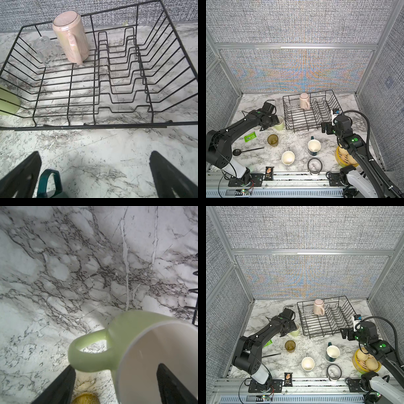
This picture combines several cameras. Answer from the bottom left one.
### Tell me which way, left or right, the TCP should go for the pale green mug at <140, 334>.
Right.

